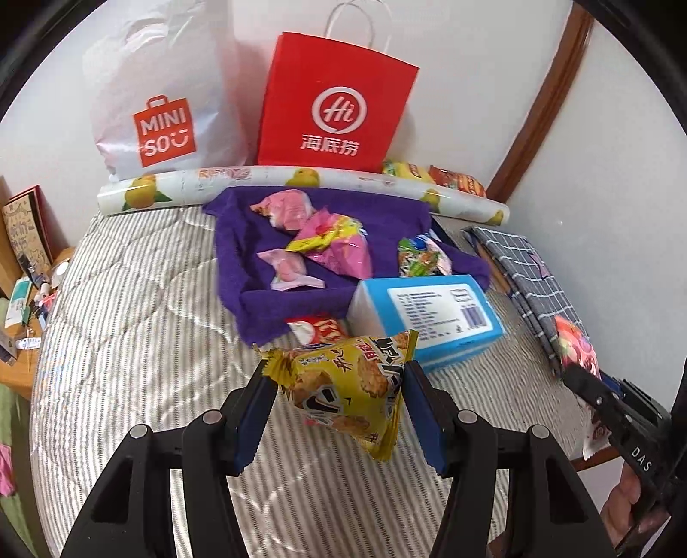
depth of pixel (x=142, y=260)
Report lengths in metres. 0.258 metres
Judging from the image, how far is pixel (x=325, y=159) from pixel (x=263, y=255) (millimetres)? 233 millimetres
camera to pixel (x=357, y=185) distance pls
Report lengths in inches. 15.7 inches
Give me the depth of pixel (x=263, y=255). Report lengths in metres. 0.282 metres
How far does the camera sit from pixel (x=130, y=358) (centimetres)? 18.7 centimetres
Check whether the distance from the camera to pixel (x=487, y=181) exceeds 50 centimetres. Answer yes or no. yes
